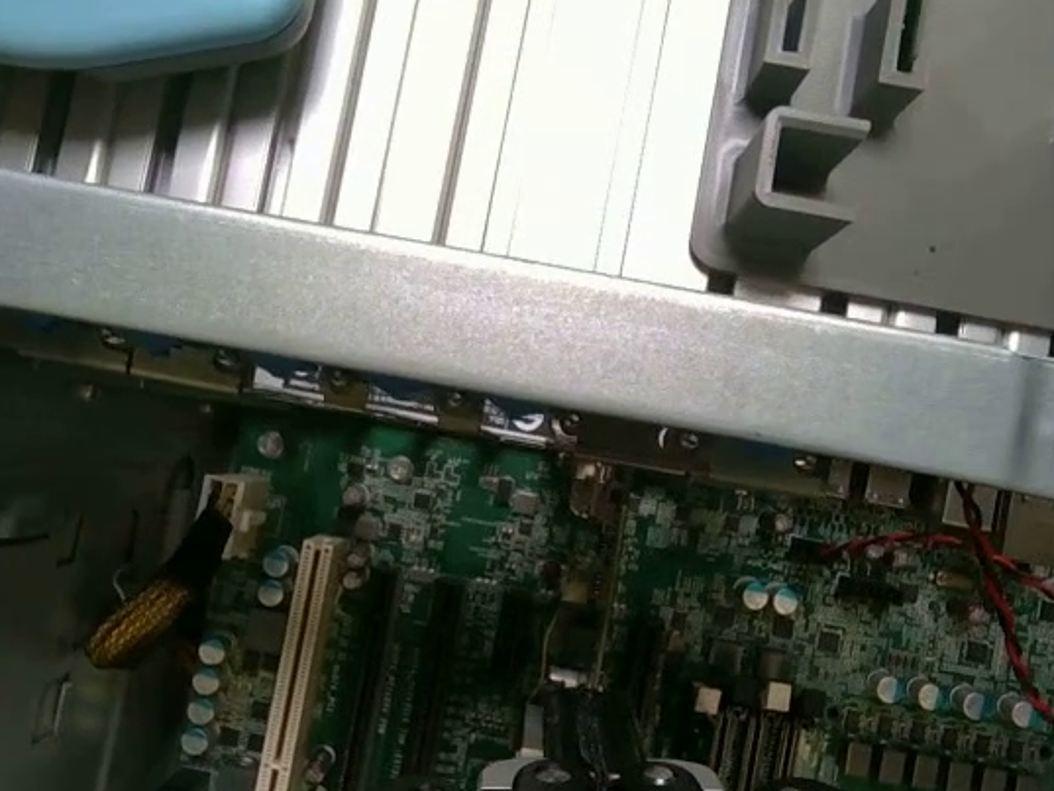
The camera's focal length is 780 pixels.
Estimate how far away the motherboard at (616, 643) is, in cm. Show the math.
Physical span ≈ 24.8 cm
Endpoints: (205, 636), (1004, 651)
Apparent span = √((1004 - 205)² + (651 - 636)²) = 799 px
Depth = focal length × physical span / apparent span = 780 × 24.8 / 799 = 24.2 cm
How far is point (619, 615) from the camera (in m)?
0.24
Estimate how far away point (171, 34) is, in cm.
23.0
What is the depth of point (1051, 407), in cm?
9.3
